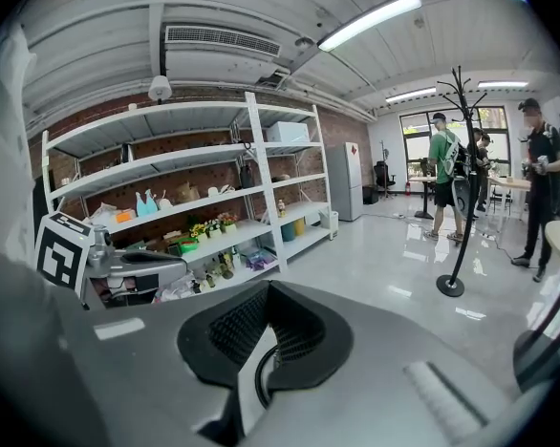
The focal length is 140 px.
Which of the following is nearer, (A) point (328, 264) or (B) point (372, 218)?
(A) point (328, 264)

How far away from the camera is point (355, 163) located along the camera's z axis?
2.313 m

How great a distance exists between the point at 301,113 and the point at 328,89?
189.3 cm

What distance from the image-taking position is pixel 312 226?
220.7 centimetres

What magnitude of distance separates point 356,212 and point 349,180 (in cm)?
66.9

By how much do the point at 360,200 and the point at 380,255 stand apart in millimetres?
1462

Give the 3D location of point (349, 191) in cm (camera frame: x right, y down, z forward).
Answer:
(121.1, -54.7, 235.6)

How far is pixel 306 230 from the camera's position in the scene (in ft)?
6.944

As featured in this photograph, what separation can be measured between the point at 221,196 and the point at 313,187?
6.272ft

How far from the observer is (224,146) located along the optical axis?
39.30 inches

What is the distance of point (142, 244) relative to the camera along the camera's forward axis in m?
1.006

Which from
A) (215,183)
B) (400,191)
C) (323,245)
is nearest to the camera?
(215,183)

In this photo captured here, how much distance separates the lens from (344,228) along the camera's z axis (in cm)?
234.9

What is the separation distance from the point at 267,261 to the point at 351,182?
1930mm

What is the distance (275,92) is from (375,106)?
11.135 feet

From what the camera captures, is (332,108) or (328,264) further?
(332,108)

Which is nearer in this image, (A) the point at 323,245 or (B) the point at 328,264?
(B) the point at 328,264

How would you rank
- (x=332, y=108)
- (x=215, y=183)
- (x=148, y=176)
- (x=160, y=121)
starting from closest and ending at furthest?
(x=160, y=121) < (x=148, y=176) < (x=215, y=183) < (x=332, y=108)

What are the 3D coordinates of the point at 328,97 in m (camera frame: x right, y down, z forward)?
(0.919, -2.287, 2.055)

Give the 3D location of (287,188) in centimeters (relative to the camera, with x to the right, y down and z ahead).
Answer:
(11.4, -54.6, 221.2)

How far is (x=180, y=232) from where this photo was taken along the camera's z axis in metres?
1.320

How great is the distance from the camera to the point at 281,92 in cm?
169.7

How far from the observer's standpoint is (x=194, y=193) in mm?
1152
